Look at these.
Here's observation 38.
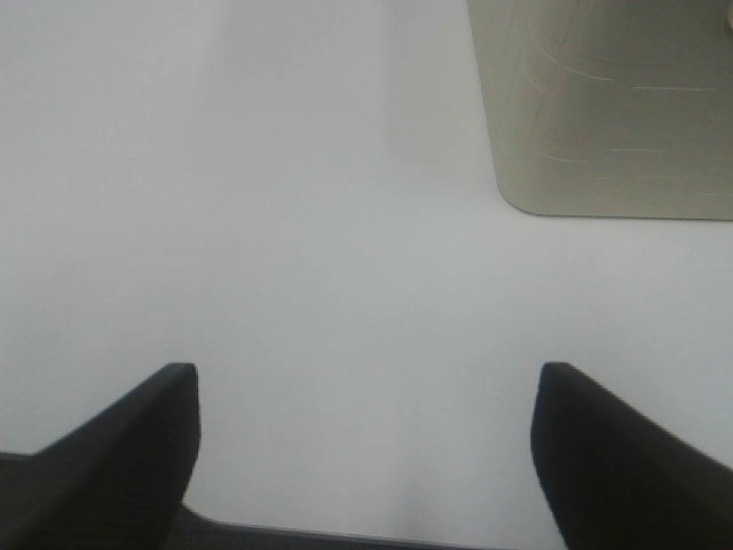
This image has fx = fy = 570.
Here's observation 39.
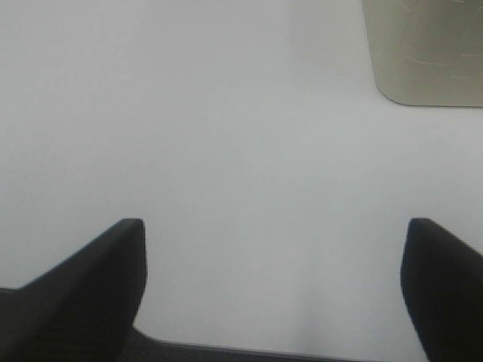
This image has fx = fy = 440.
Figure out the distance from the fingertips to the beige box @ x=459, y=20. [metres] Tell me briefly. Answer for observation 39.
0.282 meters from the fingertips.

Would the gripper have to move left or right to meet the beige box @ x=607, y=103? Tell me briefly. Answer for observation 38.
Should be right.

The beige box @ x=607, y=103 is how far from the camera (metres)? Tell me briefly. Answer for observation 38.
Looks like 0.334 meters.

